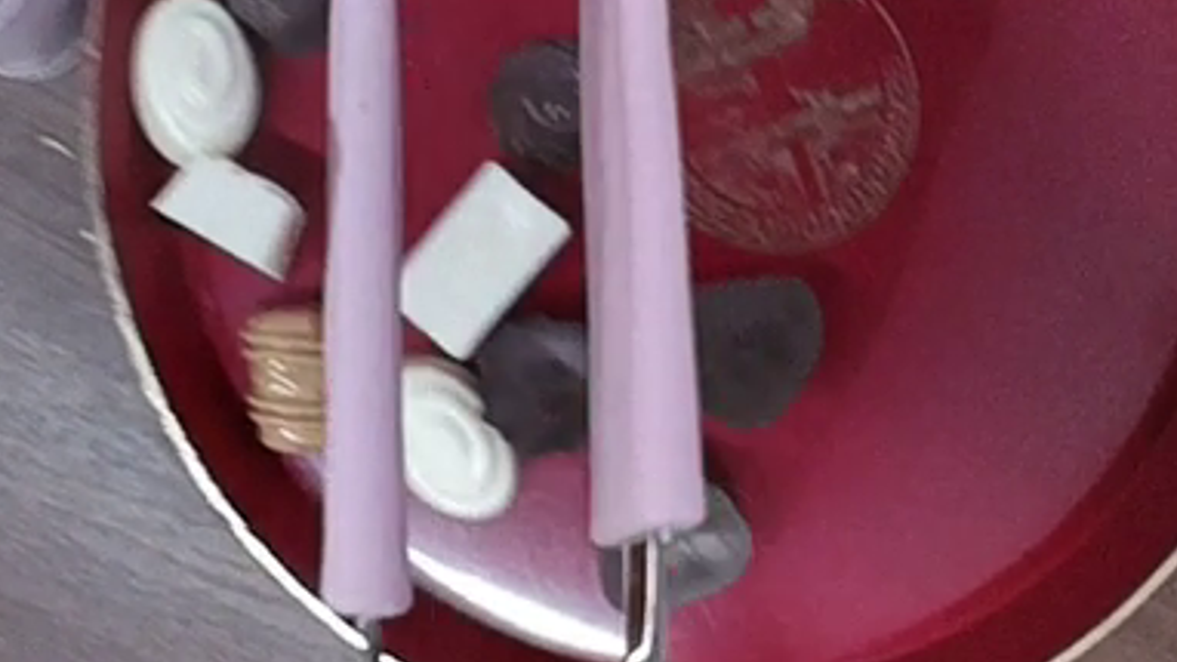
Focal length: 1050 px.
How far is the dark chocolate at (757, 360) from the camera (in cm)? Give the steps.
Actual size ≈ 3.1 cm
Edge pixels: (757, 278), (757, 426)
Size in pixels = 426 - 278 = 148 px
Depth = focal length * actual size / size in pixels = 1050 * 3.1 / 148 = 22.0 cm
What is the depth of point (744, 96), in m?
0.23
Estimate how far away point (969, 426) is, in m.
0.24
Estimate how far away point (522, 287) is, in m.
0.22
